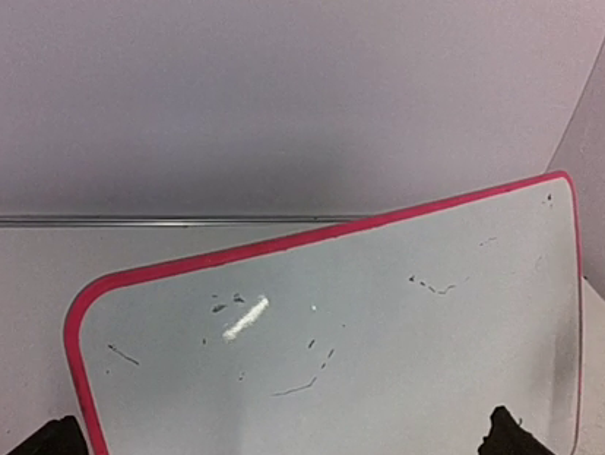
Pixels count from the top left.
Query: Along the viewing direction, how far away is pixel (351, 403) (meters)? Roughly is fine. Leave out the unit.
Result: 0.25
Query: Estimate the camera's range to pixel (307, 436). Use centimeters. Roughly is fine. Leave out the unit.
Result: 23
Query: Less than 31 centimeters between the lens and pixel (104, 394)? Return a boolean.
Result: true
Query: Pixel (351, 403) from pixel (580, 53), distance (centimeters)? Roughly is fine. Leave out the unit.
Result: 77
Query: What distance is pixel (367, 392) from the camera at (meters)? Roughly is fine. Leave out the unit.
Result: 0.26
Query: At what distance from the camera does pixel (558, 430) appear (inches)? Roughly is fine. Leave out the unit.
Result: 16
